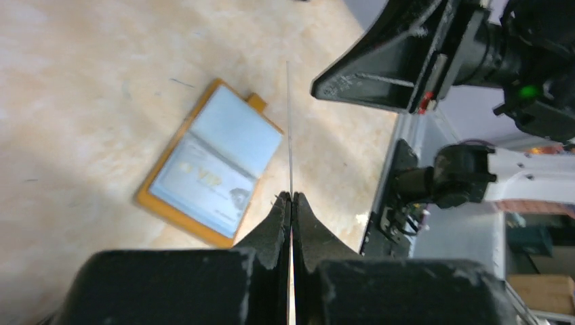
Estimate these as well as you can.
What's the camera depth reading for pixel 422,252?
A: 365 millimeters B: 161 millimeters C: 242 millimeters D: 548 millimeters
D
Estimate depth: pixel 175,115.
A: 583 millimeters B: 141 millimeters C: 1186 millimeters D: 287 millimeters
D
depth of pixel 316,59
A: 255 millimeters B: 796 millimeters C: 450 millimeters D: 1406 millimeters
C
Between pixel 474,185 and pixel 445,41, which is nearer the lens?
A: pixel 474,185 B: pixel 445,41
B
What is the depth value of pixel 33,230?
A: 403 millimeters B: 796 millimeters C: 203 millimeters D: 1575 millimeters
C
Estimate the distance between the camera and pixel 272,60.
A: 670 millimeters B: 387 millimeters
B
From pixel 33,230, how far is pixel 272,60?
A: 302 millimeters B: 181 millimeters
A
